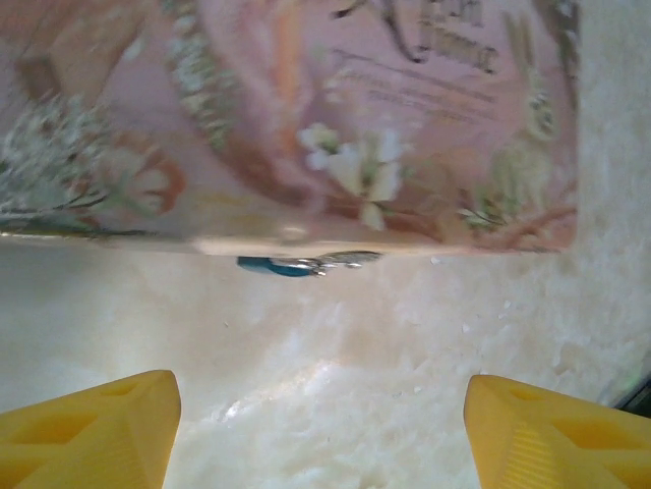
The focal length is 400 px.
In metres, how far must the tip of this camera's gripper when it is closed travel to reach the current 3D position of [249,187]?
0.05

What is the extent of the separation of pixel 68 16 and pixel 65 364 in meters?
0.12

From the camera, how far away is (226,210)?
0.10 metres

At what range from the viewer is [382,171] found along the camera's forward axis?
125 mm

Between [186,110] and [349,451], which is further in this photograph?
[349,451]

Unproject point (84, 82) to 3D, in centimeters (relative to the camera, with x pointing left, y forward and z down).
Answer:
(4.9, 8.3, -3.5)

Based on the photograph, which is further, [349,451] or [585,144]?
[585,144]

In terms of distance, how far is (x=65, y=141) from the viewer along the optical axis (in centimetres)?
8.1

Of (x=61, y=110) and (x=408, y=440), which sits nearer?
(x=61, y=110)

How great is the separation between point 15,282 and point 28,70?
9.9 centimetres

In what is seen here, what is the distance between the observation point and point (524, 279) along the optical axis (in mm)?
302

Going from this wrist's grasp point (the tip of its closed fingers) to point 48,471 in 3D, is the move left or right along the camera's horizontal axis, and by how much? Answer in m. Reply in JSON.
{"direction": "left", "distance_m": 0.038}

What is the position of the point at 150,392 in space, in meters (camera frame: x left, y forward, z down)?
(0.034, 0.080, 0.029)

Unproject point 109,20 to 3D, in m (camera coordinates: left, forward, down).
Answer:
(0.045, 0.085, -0.048)

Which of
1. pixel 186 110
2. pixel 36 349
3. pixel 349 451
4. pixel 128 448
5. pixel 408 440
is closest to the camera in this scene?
pixel 128 448

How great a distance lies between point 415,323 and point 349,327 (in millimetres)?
49

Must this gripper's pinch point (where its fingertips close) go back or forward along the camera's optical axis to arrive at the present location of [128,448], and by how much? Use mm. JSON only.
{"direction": "back", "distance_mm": 22}

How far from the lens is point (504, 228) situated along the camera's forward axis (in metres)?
0.15

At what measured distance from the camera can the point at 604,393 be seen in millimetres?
365

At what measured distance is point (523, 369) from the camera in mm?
302

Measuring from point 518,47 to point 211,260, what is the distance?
15.7 centimetres

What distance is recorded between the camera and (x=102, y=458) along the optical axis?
0.06m

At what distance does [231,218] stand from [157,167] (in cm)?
2.1

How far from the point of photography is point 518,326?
0.30 m

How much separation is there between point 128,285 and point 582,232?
0.36 metres

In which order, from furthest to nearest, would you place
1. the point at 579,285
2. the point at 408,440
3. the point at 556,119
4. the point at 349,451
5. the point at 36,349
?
1. the point at 579,285
2. the point at 408,440
3. the point at 349,451
4. the point at 556,119
5. the point at 36,349

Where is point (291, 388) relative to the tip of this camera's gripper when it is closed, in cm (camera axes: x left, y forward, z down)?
(1.5, 10.8, 3.7)
